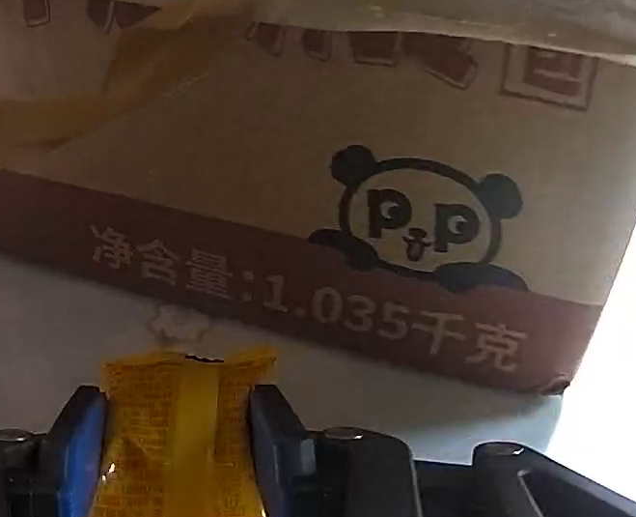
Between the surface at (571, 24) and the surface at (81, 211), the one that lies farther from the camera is the surface at (81, 211).
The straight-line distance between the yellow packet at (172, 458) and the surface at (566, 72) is 0.113 m.
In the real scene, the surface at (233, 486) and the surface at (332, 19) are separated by 0.094 m, point to point.
